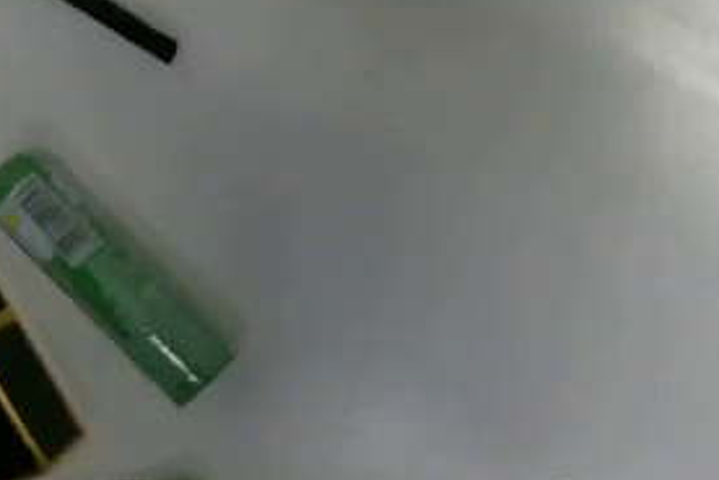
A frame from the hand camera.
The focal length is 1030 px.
gripper aperture needed for the green tube located at (40, 203) (millimeters)? No need to be exact. Format: JSON
Answer:
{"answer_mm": 20}
Estimate the distance between the camera and the green tube located at (40, 203). Use millimeters. No need to be exact. Format: JSON
Answer:
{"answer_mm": 229}
